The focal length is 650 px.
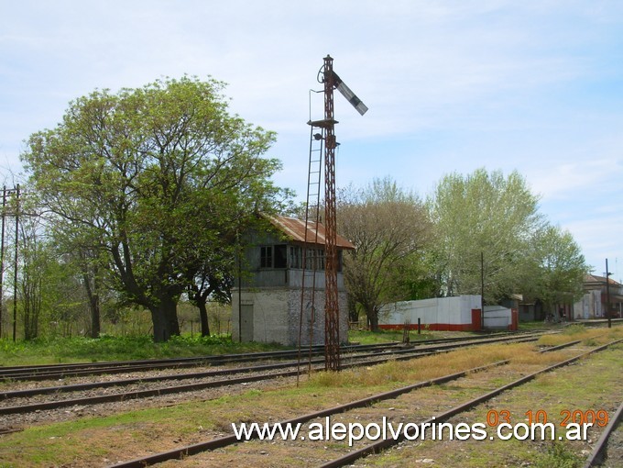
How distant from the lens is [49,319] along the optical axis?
34.3 meters

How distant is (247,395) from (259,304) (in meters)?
19.5

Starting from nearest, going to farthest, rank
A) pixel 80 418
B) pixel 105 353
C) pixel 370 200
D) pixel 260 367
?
pixel 80 418
pixel 260 367
pixel 105 353
pixel 370 200

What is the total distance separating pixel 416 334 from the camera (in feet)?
149

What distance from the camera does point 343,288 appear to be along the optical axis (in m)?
38.0

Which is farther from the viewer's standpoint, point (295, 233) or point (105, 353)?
point (295, 233)

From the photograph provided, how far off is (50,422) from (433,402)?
7354 millimetres

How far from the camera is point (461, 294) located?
194 feet

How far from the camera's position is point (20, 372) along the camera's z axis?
1841 centimetres

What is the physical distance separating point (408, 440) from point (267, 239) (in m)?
24.7

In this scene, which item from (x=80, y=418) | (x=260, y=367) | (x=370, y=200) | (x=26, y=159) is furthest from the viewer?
(x=370, y=200)

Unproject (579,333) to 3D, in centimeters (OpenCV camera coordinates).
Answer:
(1789, 664, 4309)

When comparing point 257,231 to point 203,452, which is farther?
point 257,231

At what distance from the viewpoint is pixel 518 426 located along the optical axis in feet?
34.4

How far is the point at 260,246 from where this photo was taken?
34125mm

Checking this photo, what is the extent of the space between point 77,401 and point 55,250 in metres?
16.9

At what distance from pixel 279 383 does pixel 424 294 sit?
148 feet

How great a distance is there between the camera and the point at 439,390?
15.2 meters

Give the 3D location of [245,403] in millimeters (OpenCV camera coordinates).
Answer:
(-1280, 3303, 12609)

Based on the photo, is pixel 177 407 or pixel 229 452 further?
pixel 177 407

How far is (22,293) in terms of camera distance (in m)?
33.5

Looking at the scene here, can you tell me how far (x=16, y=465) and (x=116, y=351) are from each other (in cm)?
1892

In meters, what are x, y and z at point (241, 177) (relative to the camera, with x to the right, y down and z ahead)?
(-3.49, -2.80, 32.12)
